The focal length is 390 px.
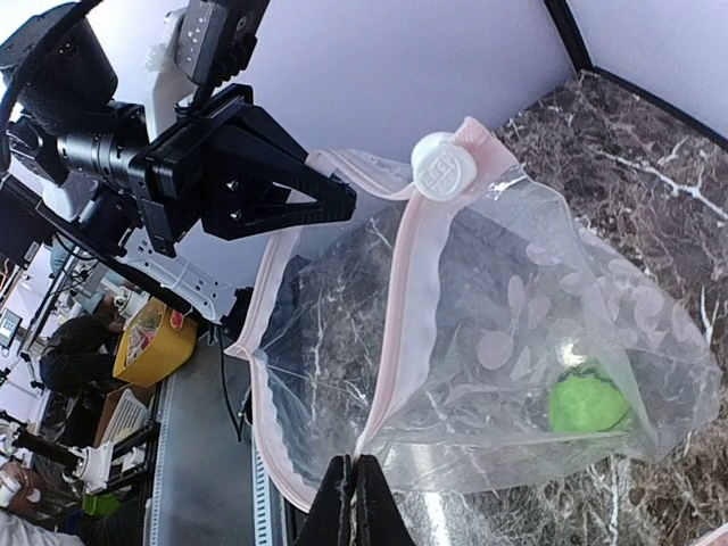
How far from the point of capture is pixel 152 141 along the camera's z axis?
17.0cm

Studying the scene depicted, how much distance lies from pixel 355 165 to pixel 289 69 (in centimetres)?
49.3

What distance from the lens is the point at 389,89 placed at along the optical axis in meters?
0.621

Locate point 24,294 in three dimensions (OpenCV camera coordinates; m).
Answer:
(-3.107, 0.190, 2.771)

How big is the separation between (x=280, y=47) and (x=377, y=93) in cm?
18.4

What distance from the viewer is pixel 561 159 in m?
0.504

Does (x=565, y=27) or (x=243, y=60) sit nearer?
(x=243, y=60)

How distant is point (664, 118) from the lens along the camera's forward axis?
40.4 centimetres

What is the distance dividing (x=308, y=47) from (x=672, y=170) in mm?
565

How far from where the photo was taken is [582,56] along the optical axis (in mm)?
574

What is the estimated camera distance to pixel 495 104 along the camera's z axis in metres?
0.658

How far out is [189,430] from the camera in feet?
2.451

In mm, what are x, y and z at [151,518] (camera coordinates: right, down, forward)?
(-444, 538, 664)

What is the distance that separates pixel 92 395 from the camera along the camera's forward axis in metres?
2.512

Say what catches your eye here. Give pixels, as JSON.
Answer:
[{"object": "pink zipper strip", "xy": [400, 299]}, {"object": "white slider", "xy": [441, 167]}]

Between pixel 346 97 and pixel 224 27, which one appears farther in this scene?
pixel 346 97

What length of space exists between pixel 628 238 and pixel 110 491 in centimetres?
130.4
